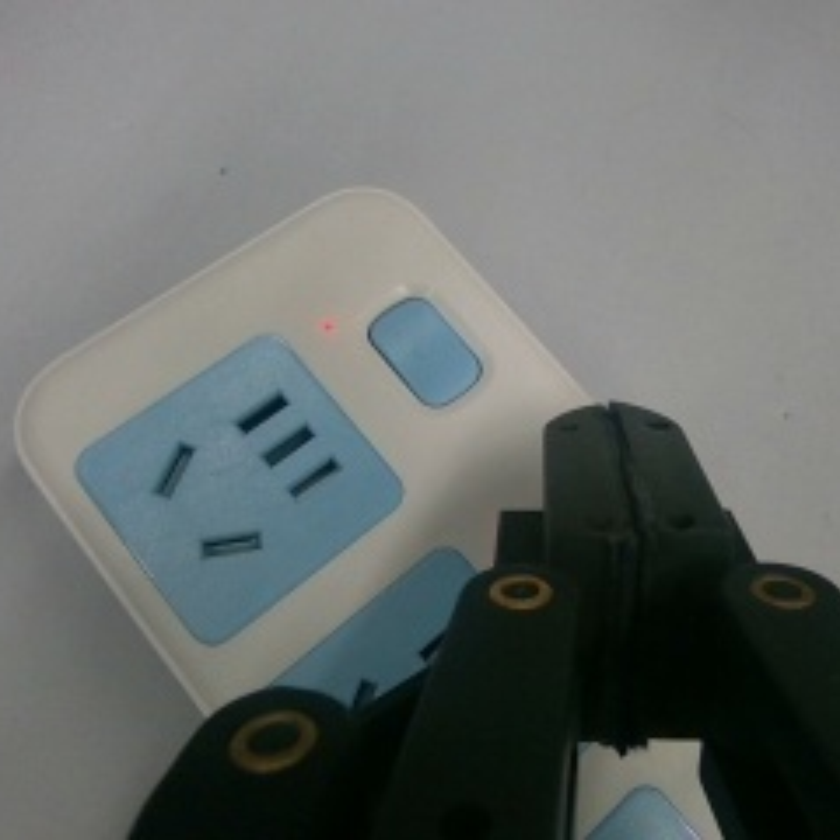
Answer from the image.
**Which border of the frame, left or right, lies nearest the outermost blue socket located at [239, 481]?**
Left

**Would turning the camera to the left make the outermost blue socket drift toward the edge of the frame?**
No

